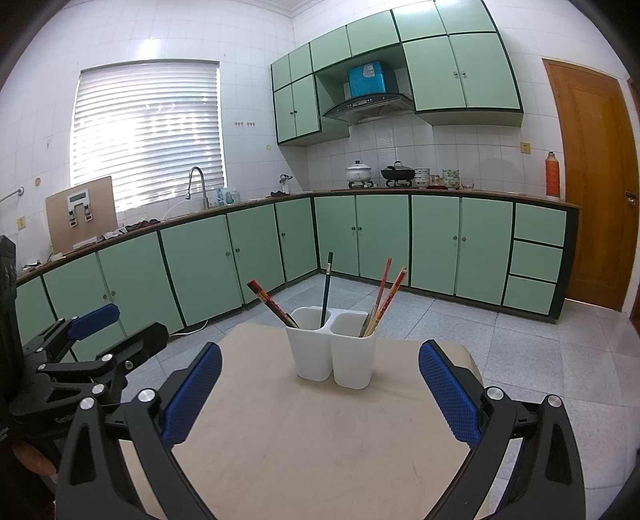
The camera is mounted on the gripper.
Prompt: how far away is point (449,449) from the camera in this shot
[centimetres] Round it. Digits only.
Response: 24

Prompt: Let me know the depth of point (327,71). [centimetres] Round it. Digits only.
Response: 172

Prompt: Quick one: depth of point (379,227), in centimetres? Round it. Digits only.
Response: 181

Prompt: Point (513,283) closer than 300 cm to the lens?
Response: yes

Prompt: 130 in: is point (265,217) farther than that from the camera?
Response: no

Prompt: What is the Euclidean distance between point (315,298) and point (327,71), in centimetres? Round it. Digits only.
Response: 208

